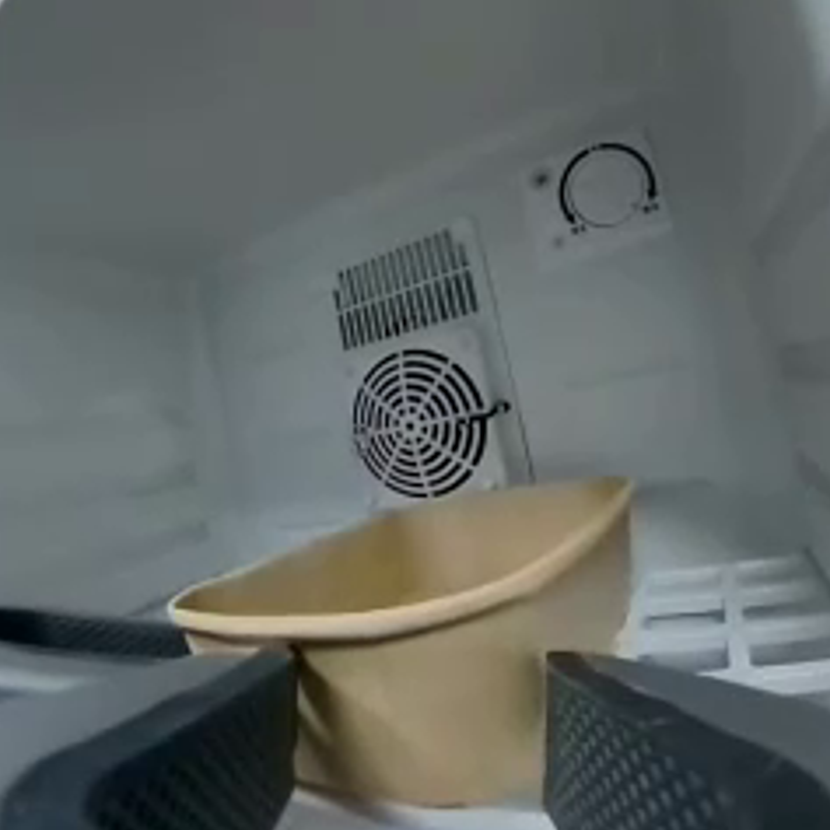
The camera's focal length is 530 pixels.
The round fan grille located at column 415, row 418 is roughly 8 cm across.
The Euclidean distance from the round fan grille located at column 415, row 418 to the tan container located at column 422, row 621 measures 18 cm.
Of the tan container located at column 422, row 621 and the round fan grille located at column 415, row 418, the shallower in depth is the tan container.
